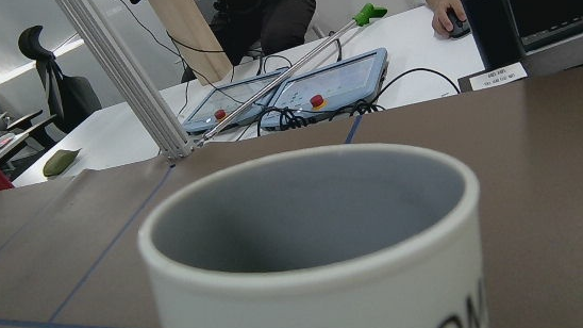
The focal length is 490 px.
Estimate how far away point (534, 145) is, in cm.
55.5
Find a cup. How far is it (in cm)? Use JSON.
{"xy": [340, 248], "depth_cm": 16.5}
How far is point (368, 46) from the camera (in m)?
1.328
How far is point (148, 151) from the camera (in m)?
1.435
